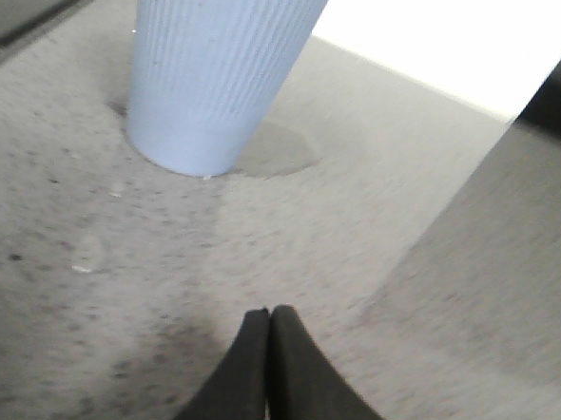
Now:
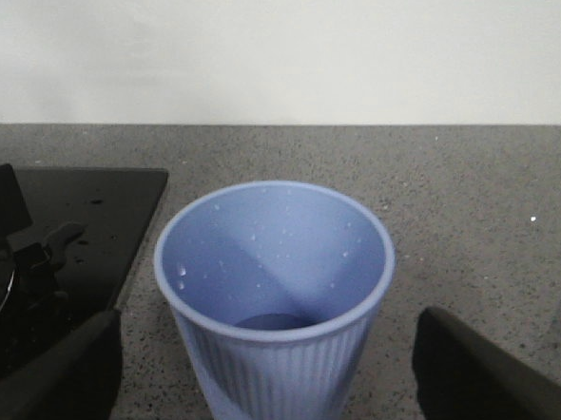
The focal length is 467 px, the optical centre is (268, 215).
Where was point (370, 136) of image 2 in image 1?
hidden
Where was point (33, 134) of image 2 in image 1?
out of view
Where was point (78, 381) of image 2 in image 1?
on the gripper
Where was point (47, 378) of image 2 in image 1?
on the gripper
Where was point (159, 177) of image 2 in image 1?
out of view
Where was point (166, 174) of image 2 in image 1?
out of view
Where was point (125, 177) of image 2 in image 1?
out of view
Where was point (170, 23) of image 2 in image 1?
out of view
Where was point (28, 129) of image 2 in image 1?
out of view
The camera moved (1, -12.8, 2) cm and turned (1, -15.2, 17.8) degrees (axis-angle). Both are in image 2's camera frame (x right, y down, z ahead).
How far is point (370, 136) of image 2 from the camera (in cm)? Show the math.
Match in image 1: hidden, so can't triangulate
Depth ≈ 47.0 cm
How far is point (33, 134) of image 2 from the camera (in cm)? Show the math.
Match in image 1: out of view, so can't triangulate
Depth ≈ 47.2 cm
